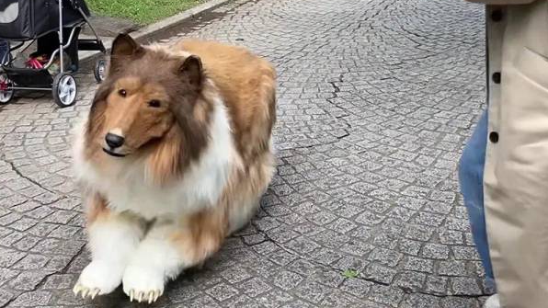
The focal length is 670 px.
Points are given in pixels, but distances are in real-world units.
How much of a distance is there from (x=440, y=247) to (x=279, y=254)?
889 millimetres

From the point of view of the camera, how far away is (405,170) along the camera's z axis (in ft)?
15.0

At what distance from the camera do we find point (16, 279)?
3.48 metres

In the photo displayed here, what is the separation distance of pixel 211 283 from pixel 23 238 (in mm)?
1193

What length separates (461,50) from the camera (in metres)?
7.42

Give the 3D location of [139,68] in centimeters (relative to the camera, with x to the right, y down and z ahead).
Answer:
(-62, -40, 311)

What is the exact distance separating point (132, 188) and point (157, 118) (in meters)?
0.40

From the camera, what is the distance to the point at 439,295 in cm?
327

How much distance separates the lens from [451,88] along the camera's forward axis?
20.1 ft

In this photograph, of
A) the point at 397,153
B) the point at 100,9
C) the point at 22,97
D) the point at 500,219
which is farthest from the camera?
the point at 100,9

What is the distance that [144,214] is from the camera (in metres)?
3.29

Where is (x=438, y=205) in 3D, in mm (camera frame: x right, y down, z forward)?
(1018, 320, 4105)

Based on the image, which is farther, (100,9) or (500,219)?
(100,9)

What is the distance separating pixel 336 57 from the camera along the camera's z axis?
23.8ft

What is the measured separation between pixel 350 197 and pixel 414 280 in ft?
3.11

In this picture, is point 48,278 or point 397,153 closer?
point 48,278

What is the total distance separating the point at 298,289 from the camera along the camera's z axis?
3355 mm

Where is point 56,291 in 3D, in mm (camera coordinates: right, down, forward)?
(-1080, 685, 3377)

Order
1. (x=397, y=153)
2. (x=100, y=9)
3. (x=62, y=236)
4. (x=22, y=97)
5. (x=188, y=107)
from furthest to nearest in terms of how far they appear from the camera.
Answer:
(x=100, y=9)
(x=22, y=97)
(x=397, y=153)
(x=62, y=236)
(x=188, y=107)

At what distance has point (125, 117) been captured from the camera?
2931 millimetres

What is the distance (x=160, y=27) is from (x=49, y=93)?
7.80ft

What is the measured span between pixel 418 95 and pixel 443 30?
260cm

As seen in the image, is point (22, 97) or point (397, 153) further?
point (22, 97)
